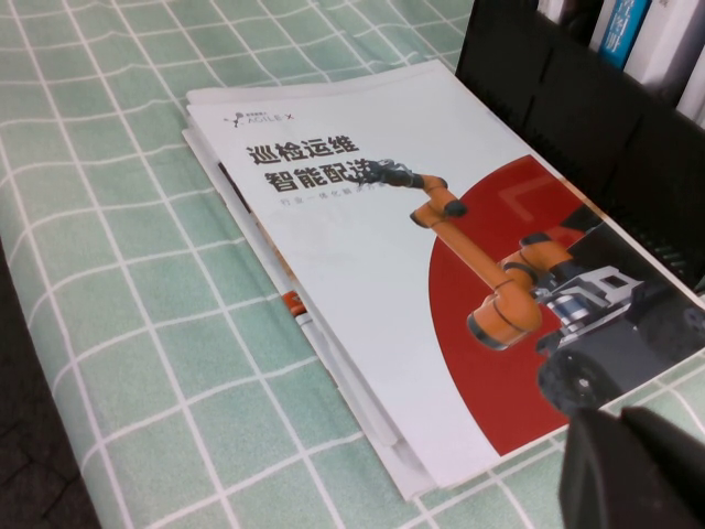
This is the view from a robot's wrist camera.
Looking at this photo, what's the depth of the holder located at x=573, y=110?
Maybe 45.7 cm.
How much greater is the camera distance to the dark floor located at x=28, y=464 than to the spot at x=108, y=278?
Depth difference is 57.1 cm.
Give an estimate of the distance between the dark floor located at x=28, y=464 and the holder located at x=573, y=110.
It comes to 86.5 cm.
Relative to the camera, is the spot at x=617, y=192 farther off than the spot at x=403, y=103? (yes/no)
no
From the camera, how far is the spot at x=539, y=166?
Maybe 48.8 cm.
